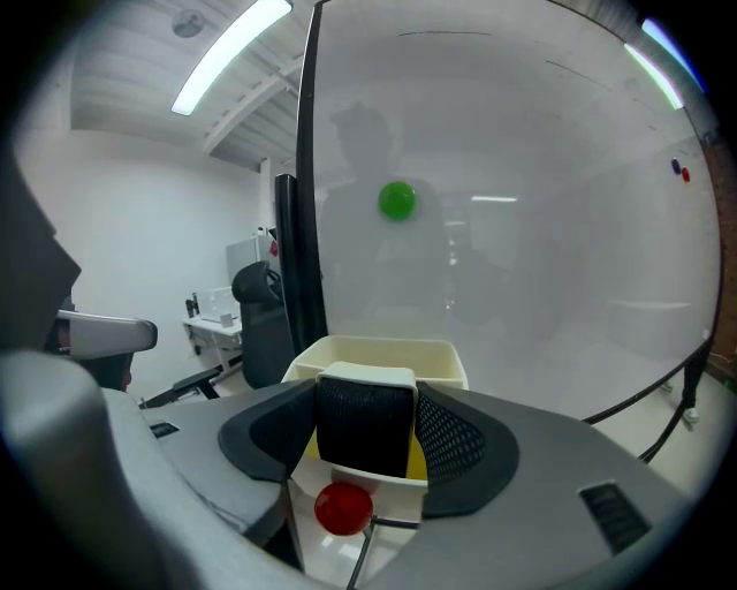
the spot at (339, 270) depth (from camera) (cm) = 16
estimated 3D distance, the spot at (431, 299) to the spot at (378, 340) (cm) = 6
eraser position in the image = (366, 421)
